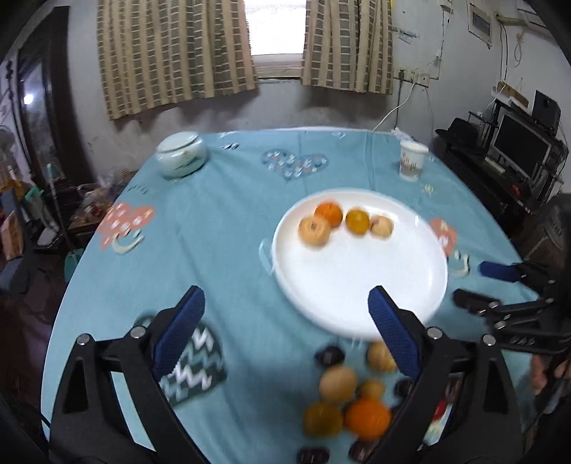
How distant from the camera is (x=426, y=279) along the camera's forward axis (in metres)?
0.261

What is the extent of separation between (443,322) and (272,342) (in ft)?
0.746

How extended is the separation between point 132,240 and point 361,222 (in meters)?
0.395

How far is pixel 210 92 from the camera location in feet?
2.588

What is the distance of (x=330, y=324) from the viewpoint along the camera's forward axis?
8.14 inches

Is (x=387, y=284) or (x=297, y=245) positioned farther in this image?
(x=297, y=245)

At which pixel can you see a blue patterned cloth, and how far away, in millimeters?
[214,228], 354 millimeters

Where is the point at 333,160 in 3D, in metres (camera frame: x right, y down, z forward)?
(0.120, -0.164, 0.518)

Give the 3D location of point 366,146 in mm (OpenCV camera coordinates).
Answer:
(237, -234, 579)

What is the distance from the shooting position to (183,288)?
0.885 ft

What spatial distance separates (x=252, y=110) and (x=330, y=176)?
2.563 feet

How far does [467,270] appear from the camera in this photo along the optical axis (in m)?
0.267

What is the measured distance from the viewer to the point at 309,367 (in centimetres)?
20.1

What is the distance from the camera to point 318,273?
286 millimetres

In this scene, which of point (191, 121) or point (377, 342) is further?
point (191, 121)

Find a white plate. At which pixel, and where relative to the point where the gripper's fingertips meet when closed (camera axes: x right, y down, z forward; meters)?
(357, 286), offset (0.095, 0.043, 0.139)

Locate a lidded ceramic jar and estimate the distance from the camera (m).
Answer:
[182,159], 0.452 m

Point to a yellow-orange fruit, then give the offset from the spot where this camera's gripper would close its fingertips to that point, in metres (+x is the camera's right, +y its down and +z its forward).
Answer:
(358,221), offset (0.109, -0.042, 0.187)

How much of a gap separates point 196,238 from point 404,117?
127.4 cm

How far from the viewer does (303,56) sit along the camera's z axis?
0.755 m

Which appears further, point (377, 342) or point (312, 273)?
point (312, 273)

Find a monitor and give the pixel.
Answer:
(518, 142)

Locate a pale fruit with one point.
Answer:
(381, 226)
